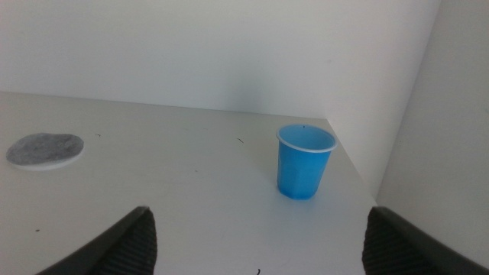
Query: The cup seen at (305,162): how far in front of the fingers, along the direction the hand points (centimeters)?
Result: 25.1cm forward.
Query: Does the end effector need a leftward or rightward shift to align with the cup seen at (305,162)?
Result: Right!
